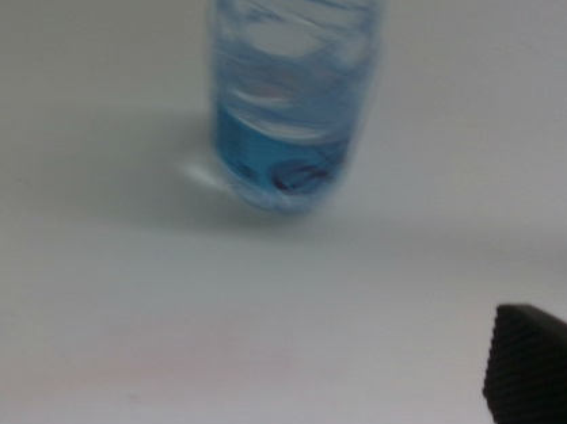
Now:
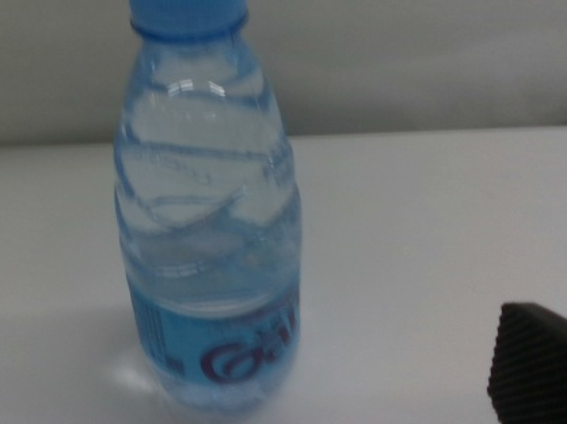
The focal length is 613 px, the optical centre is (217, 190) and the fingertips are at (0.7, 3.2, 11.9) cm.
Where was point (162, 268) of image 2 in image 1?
[252, 95]
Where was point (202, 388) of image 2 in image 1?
[267, 192]
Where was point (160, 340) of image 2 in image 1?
[237, 150]
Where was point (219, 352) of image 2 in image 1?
[287, 168]
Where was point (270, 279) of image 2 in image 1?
[342, 116]
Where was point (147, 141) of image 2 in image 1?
out of view
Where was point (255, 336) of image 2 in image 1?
[322, 161]
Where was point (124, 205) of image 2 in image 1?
[226, 31]
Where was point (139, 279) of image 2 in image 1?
[228, 99]
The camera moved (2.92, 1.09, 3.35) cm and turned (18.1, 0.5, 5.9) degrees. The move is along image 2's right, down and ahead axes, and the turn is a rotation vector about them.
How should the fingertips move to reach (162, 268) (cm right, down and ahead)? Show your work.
Match in image 1: (252, 95)
Lens distortion: small
With the camera's turn undone = (252, 95) rotated by (-18.1, -0.5, -5.9) degrees = (247, 287)
Parallax in x = 247 - 162 = 85 px
Pixels from centre = 247 - 217 = 30 px
Depth = (focal length * move right - pixels from centre * move ahead) / parallax = (613 * 2.92 - 30 * 3.35) / 85 = (1789.96 - 100.5) / 85 = 1689.46 / 85 = 19.9 cm
Right of the camera = (x - centre x) * depth / focal length = (162 - 217) * 19.9 / 613 = -1.8 cm
Down from the camera = (y - centre y) * depth / focal length = (268 - 190) * 19.9 / 613 = 2.5 cm
Offset = (right, down, depth) - fingertips = (-1.8, 2.5, 19.9) - (0.7, 3.2, 11.9) = (-2.5, -0.7, 8.0) cm
Between the fingers? no
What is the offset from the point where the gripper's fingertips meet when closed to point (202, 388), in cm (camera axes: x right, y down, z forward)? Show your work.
Match in image 1: (267, 192)
Lens distortion: small
With the camera's turn undone = (267, 192) rotated by (-18.1, -0.5, -5.9) degrees = (274, 387)
Parallax in x = 274 - 202 = 72 px
Pixels from centre = 274 - 217 = 57 px
Depth = (focal length * move right - pixels from centre * move ahead) / parallax = (613 * 2.92 - 57 * 3.35) / 72 = (1789.96 - 190.95) / 72 = 1599.01 / 72 = 22.2 cm
Right of the camera = (x - centre x) * depth / focal length = (202 - 217) * 22.2 / 613 = -0.5 cm
Down from the camera = (y - centre y) * depth / focal length = (388 - 190) * 22.2 / 613 = 7.2 cm
Offset = (right, down, depth) - fingertips = (-0.5, 7.2, 22.2) - (0.7, 3.2, 11.9) = (-1.2, 4.0, 10.3) cm
Between the fingers? no
